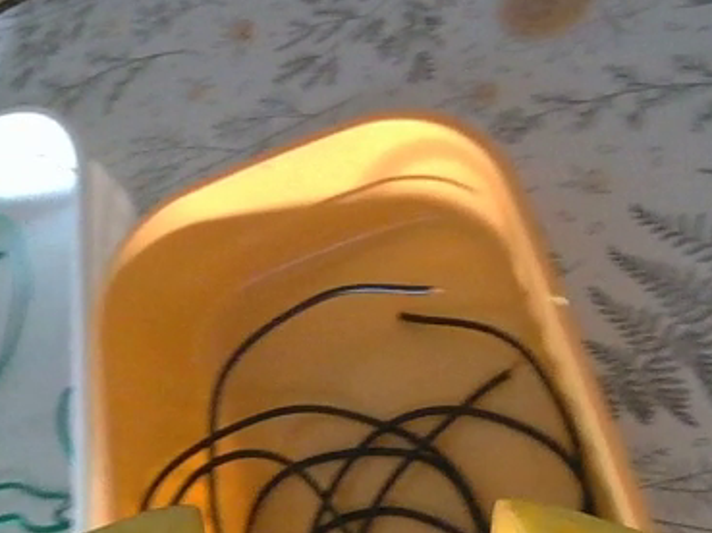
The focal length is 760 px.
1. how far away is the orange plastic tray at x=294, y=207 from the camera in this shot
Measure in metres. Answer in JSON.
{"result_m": 0.304}
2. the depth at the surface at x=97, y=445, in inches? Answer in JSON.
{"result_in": 10.2}
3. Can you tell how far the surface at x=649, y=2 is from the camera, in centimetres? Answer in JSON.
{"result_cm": 32.6}
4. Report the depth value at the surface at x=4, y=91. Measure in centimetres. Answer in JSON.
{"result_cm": 44.5}
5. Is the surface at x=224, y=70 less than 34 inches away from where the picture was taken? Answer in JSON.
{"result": true}
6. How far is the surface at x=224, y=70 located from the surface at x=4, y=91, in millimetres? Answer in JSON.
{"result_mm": 152}
